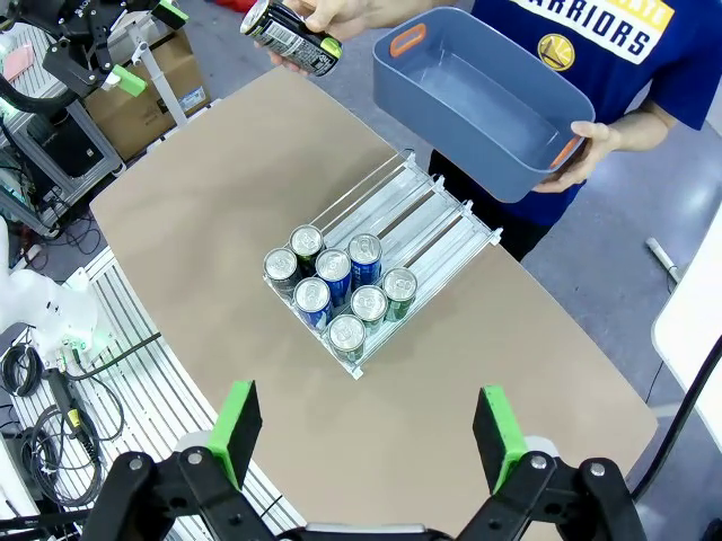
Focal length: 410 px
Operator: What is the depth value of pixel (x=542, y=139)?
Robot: Approx. 49.9 cm.
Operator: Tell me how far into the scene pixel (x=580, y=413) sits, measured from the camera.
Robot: Approx. 64.4 cm.
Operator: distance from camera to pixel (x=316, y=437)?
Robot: Approx. 64.0 cm.
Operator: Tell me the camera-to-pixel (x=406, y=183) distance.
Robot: Approx. 78.6 cm.
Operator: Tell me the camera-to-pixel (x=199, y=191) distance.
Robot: Approx. 79.3 cm.
